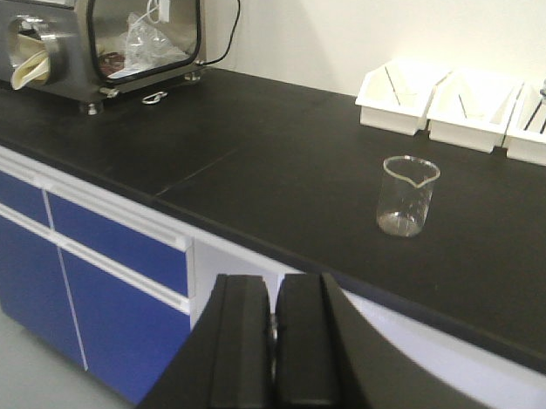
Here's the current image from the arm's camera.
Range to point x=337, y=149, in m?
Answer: about 0.899 metres
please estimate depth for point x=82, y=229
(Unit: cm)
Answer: about 89.9 centimetres
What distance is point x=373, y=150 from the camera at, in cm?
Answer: about 90.2 centimetres
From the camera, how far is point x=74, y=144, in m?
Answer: about 0.866 metres
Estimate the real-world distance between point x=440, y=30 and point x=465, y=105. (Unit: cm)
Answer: about 19.8 centimetres
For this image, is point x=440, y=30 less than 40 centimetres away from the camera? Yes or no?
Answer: no
